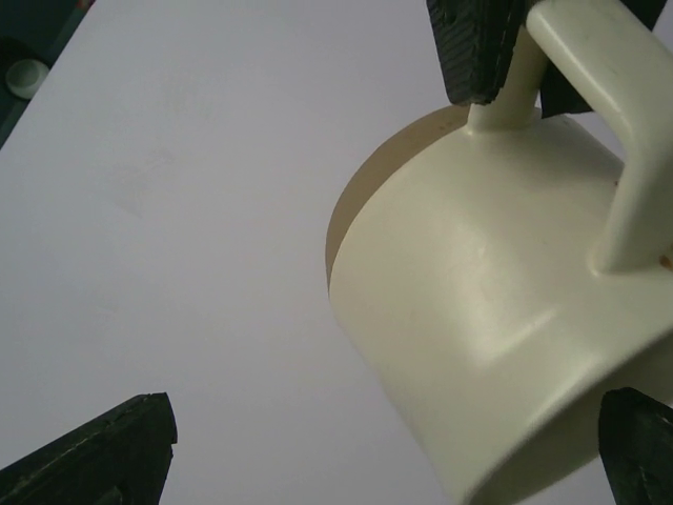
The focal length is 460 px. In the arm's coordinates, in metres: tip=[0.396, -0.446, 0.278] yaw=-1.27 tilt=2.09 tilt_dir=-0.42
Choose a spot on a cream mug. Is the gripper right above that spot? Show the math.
Cream mug: pixel (535, 288)
Where the gripper would land: (469, 493)
Gap right in the image ≈ 0.037 m
Gap up in the image ≈ -0.015 m (measured in the arm's xy plane; from this camera angle, the point appears above the landing spot)
Image right, in the arm's axes = (cos(yaw), sin(yaw)) = (cos(-1.27), sin(-1.27)) = (0.296, -0.955)
Image up, in the arm's axes = (-sin(yaw), cos(yaw)) = (0.955, 0.296)
Move = gap right · image right + gap up · image up = 0.037 · (0.296, -0.955) + (-0.015) · (0.955, 0.296) = (-0.003, -0.040) m
Goal = tip + move = (0.396, -0.446) + (-0.003, -0.040) = (0.393, -0.486) m
Length of the move = √((-0.003)² + (-0.040)²) = 0.040 m
Lined up (within 0.02 m)? 0.040 ≥ 0.02, so no
